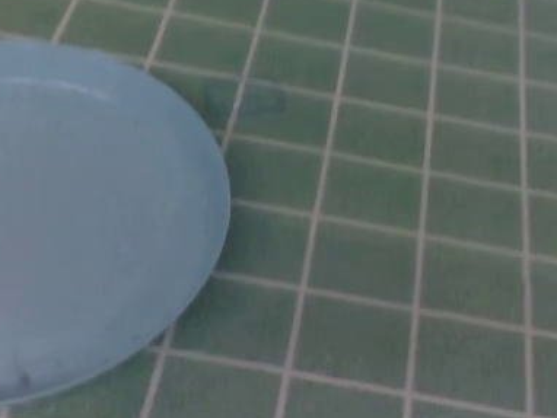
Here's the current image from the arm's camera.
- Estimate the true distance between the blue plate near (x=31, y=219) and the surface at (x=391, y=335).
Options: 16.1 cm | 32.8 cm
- 16.1 cm
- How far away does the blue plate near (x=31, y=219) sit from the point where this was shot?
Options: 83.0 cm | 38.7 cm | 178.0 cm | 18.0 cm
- 38.7 cm
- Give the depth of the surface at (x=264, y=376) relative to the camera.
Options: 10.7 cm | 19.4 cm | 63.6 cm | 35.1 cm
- 35.1 cm
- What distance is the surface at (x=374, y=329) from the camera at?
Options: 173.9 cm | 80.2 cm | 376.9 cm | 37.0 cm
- 37.0 cm
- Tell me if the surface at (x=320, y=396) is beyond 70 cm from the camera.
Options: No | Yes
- No
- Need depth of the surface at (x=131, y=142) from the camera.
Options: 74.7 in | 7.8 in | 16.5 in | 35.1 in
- 16.5 in
